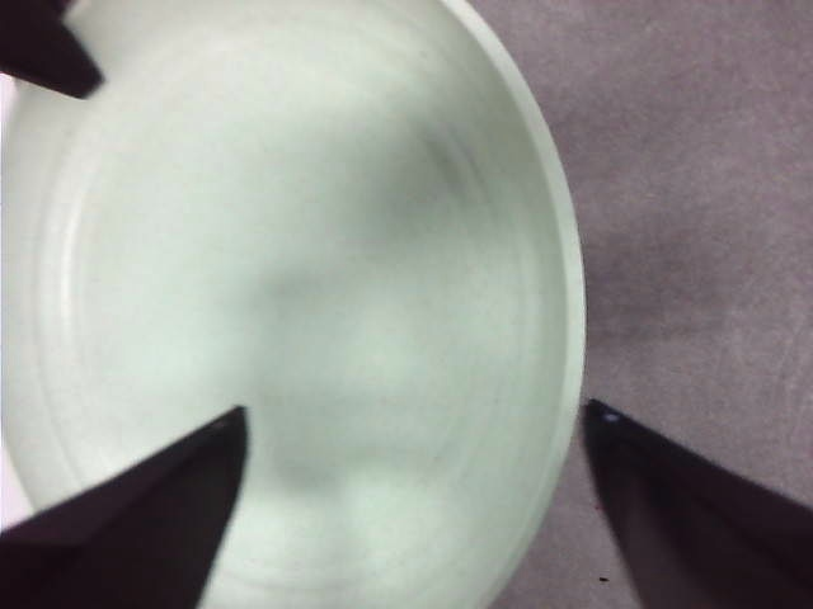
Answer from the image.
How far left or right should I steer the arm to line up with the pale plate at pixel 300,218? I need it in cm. 3.8 centimetres to the left
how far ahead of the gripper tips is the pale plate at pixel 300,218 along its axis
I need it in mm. About 70 millimetres
